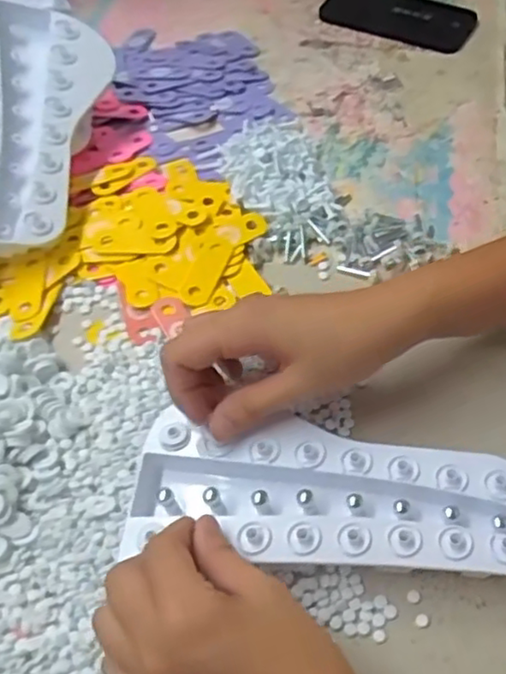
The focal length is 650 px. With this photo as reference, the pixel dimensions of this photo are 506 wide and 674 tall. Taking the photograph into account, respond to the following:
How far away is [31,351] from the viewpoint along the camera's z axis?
0.477m

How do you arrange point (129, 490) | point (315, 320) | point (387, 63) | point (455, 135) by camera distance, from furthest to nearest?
point (387, 63) → point (455, 135) → point (129, 490) → point (315, 320)

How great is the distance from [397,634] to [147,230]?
0.350 metres

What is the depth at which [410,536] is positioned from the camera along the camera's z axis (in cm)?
33.5

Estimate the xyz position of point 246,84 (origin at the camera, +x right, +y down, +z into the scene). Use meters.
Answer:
(-0.002, -0.248, 0.673)

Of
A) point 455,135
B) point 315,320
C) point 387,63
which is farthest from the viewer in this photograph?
point 387,63

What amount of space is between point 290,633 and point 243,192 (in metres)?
0.377

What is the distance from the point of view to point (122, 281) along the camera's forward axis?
1.696ft

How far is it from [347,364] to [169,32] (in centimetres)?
54.7

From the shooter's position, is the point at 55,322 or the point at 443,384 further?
the point at 55,322

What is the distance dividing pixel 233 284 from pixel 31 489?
203mm

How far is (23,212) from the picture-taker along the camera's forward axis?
20.19 inches

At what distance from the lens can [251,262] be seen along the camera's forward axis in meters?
0.518

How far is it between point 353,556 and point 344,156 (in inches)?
15.01

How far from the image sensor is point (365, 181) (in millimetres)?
571

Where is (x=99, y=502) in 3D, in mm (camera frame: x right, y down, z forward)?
(-91, 103, 407)

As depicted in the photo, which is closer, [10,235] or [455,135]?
[10,235]

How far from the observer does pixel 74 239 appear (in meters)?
0.547

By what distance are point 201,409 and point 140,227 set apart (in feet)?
0.685

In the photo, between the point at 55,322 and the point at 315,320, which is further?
the point at 55,322

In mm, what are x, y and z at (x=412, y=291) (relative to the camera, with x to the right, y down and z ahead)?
(95, -26, 374)

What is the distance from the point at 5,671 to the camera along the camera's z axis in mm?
353

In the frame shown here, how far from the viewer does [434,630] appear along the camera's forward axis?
33.6cm
